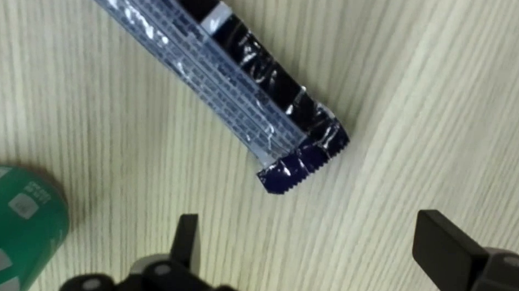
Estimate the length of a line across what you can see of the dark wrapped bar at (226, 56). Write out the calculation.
Actual size ≈ 3.4 cm
Opposite edges: (192, 89), (252, 34)
Size in the image = √((252 - 192)² + (89 - 34)²) = 81 px
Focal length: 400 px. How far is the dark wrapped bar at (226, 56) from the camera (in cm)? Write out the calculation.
Depth = focal length · actual size / size in the image = 400 · 3.4 / 81 = 16.8 cm
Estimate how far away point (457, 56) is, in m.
0.18
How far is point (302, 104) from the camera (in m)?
0.18
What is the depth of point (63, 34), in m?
0.18
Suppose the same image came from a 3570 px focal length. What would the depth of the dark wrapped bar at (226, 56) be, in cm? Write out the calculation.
Depth = focal length · actual size / size in the image = 3570 · 3.4 / 81 = 149.9 cm
